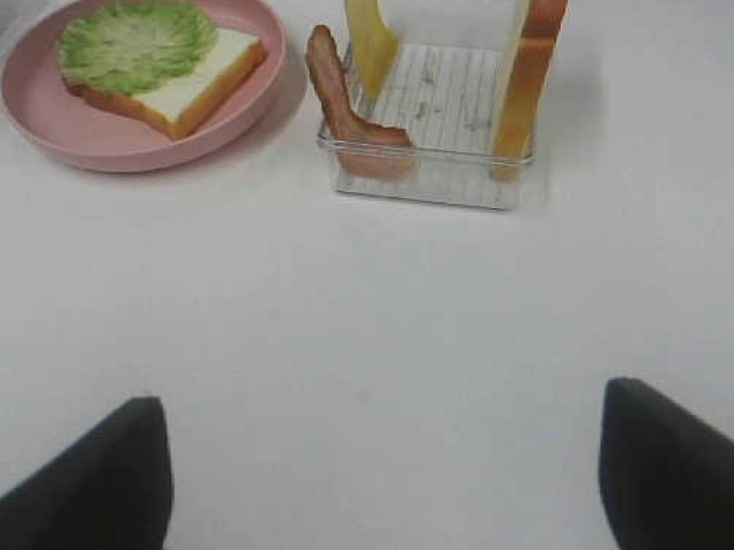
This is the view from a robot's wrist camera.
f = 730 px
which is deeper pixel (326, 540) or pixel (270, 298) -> Pixel (270, 298)
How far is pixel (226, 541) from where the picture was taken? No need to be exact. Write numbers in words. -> Thirty-five centimetres
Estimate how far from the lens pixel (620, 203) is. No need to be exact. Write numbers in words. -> Forty-seven centimetres
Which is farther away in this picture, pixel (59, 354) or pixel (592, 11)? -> Pixel (592, 11)
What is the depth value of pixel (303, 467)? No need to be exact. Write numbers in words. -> Thirty-seven centimetres
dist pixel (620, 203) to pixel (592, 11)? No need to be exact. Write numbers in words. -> Twenty-two centimetres
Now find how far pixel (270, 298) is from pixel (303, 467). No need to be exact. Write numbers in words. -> Eleven centimetres
